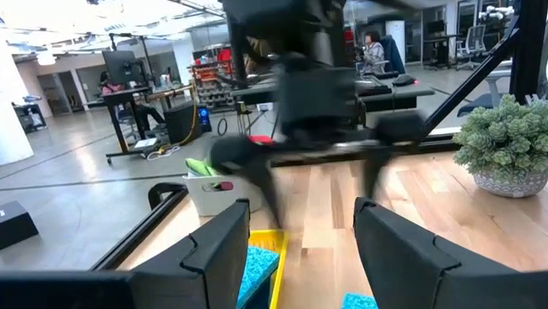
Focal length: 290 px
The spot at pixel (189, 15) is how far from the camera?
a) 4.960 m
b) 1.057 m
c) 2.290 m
a) 4.960 m
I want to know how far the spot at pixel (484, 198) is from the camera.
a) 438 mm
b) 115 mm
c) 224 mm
a) 438 mm
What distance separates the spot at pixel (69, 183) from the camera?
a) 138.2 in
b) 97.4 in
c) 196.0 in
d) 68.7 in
a) 138.2 in
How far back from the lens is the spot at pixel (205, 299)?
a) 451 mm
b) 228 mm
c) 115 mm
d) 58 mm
d) 58 mm
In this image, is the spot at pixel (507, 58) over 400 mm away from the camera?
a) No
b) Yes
b) Yes
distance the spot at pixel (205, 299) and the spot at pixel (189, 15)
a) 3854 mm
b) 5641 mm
b) 5641 mm
